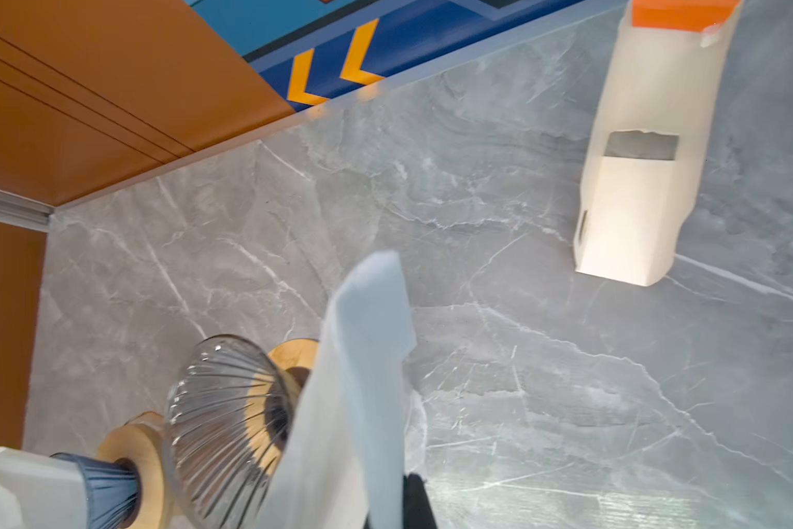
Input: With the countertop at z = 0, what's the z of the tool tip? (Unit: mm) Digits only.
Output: 247
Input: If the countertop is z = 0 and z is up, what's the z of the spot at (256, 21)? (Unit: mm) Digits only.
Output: 102
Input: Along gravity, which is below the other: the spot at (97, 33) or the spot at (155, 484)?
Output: spot at (155, 484)
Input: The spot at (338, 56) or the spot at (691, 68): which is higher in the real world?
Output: spot at (691, 68)
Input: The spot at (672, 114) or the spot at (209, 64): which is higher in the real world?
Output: spot at (672, 114)
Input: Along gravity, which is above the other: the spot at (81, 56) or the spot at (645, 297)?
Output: spot at (81, 56)
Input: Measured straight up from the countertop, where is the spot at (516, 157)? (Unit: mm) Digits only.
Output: 0
